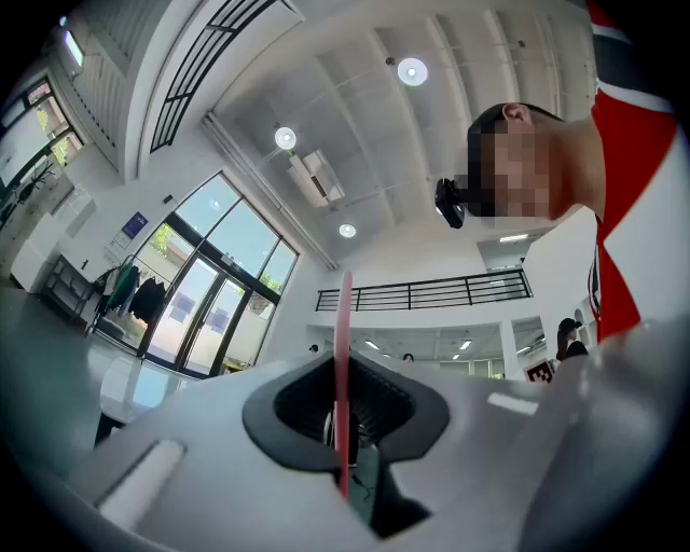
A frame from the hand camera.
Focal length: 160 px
line length the surface at (247, 134) to the surface at (430, 354) - 1027 cm
the surface at (314, 342)–the surface at (410, 209) distance - 560 cm
range to the surface at (314, 342) - 530 cm
further back: the surface at (469, 368) or the surface at (276, 343) - The surface at (469, 368)
far object the surface at (430, 354) vs the surface at (247, 134) - The surface at (430, 354)
